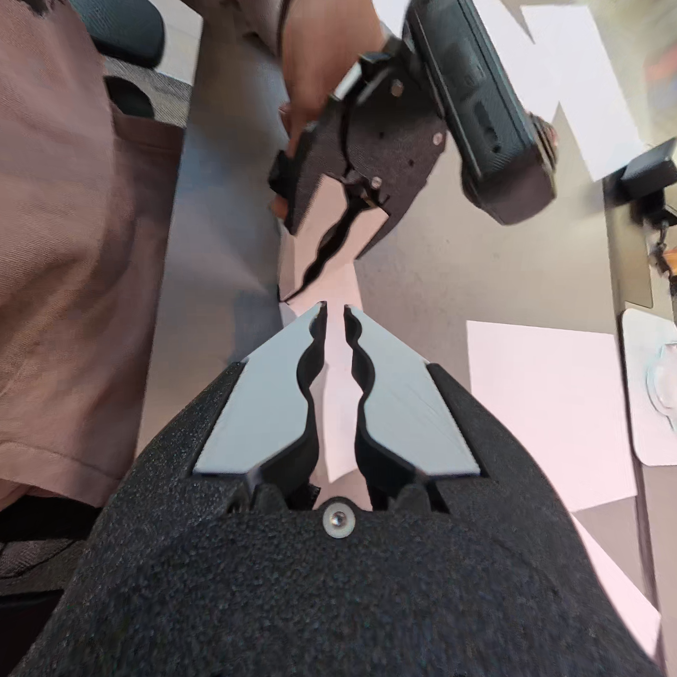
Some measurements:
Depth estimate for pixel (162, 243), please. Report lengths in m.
About 0.231 metres
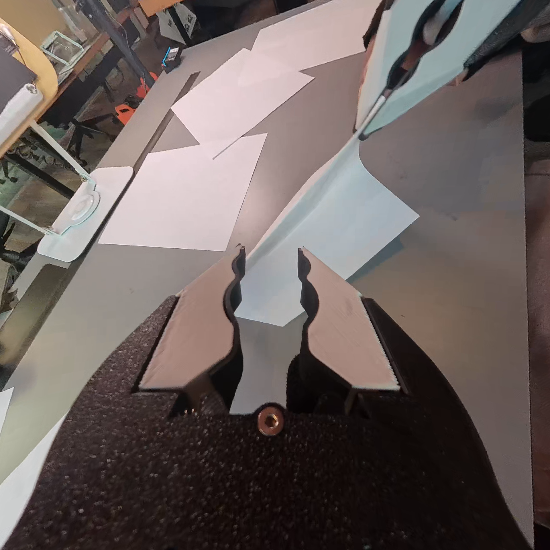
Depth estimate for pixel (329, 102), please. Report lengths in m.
About 0.348 metres
